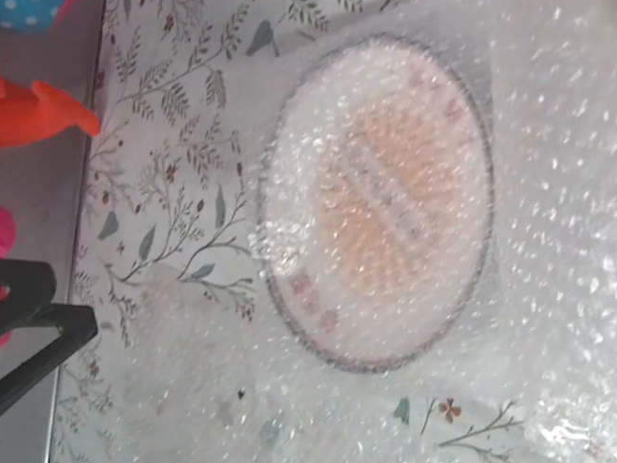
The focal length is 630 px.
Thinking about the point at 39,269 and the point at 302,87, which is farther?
the point at 302,87

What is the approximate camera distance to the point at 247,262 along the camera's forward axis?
0.473 m

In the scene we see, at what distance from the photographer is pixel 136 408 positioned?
56.3 centimetres

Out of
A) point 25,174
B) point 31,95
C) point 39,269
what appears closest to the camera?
point 39,269

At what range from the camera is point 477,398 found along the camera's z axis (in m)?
0.322

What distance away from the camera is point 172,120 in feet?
1.804

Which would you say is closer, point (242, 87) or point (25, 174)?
point (242, 87)

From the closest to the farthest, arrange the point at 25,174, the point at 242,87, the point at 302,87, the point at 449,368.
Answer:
1. the point at 449,368
2. the point at 302,87
3. the point at 242,87
4. the point at 25,174

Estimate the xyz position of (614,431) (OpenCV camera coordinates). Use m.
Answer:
(0.140, 0.087, 0.265)

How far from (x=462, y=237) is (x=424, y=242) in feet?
0.086

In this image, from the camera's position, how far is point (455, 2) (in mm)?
334

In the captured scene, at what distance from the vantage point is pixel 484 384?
0.319 meters

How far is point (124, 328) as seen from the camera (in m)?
0.584

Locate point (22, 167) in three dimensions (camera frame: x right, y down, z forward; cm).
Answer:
(-24.7, -5.5, 67.1)

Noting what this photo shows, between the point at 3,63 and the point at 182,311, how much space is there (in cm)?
27.2

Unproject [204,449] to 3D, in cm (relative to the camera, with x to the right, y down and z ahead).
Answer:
(-6.7, 14.6, 49.1)

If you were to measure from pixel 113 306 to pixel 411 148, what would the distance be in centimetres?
34.2

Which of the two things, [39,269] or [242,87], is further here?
[242,87]

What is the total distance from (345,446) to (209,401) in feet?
0.444

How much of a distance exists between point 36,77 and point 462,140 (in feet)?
1.462

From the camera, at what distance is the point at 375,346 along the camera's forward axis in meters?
0.376

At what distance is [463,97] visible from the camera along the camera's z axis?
321 mm
